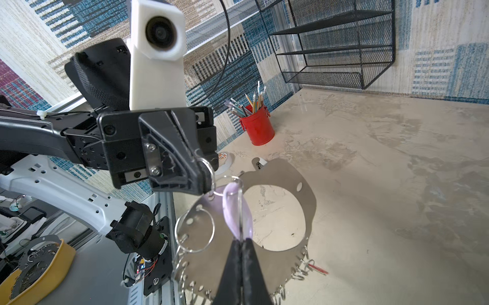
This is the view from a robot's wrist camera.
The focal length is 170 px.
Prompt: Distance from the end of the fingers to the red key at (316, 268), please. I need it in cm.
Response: 26.0

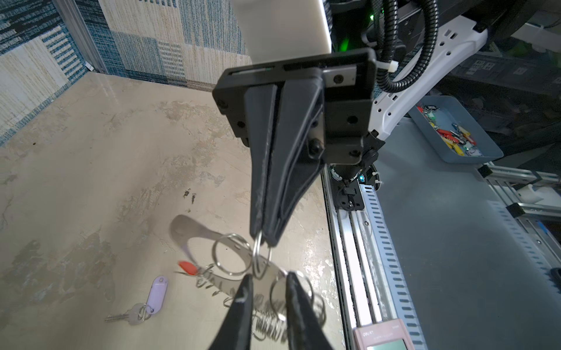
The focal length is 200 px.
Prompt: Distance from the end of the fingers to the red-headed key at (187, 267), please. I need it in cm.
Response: 29.6

